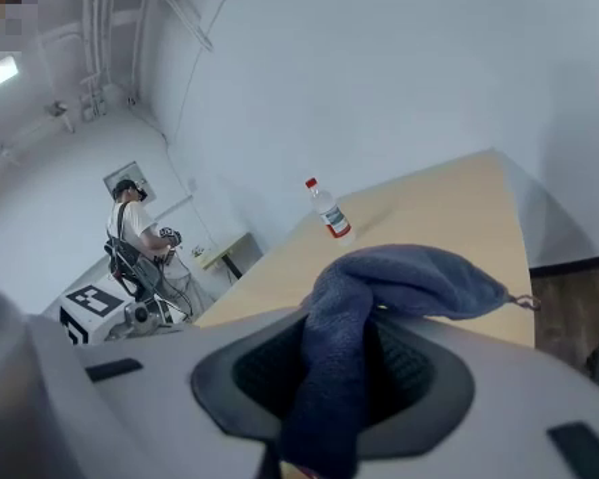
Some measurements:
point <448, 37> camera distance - 365 mm
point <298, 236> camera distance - 991 mm
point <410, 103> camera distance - 608 mm
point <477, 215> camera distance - 347 mm
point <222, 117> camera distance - 1363 mm
